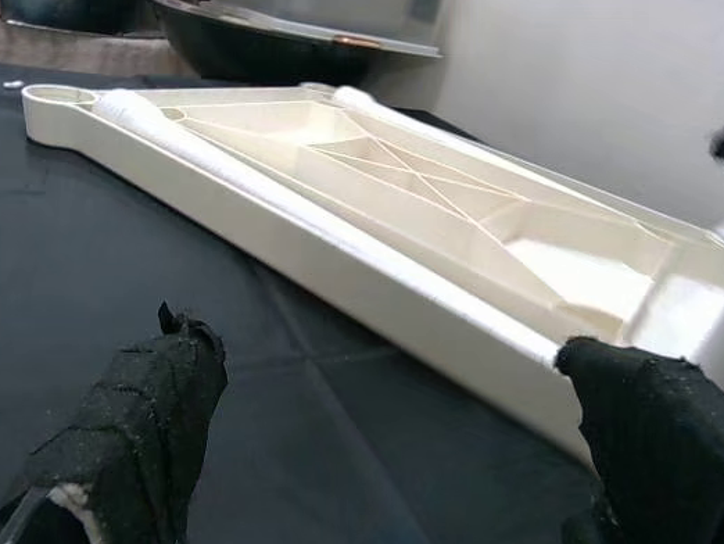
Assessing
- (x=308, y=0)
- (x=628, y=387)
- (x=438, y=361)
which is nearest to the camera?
(x=628, y=387)

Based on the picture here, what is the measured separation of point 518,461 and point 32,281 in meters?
0.24

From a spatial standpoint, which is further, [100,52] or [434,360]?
[100,52]

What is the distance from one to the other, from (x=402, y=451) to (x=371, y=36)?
645mm

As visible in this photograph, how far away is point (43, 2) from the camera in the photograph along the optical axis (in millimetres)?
852

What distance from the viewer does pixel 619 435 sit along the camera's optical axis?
0.285 feet

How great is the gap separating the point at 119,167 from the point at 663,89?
53.9 cm

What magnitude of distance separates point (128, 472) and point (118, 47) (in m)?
1.01

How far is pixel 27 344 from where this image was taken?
0.23 metres

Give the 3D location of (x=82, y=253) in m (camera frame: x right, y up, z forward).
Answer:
(-0.151, 0.010, 0.305)

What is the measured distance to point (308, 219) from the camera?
310 millimetres

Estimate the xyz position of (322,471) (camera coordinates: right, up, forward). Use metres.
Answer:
(-0.014, -0.073, 0.206)

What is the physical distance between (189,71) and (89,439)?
834 millimetres

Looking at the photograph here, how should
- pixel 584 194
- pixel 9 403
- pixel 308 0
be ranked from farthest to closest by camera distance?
1. pixel 308 0
2. pixel 584 194
3. pixel 9 403

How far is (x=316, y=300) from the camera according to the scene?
308mm

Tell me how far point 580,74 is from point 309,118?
333 mm

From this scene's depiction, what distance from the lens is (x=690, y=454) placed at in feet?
0.23

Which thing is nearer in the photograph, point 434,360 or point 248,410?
point 248,410

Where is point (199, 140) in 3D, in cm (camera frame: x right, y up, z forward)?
(-10.9, 8.8, 37.8)

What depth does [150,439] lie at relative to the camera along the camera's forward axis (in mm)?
72

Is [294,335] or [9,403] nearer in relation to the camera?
[9,403]

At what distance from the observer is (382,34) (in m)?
0.77

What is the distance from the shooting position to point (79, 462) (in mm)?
62
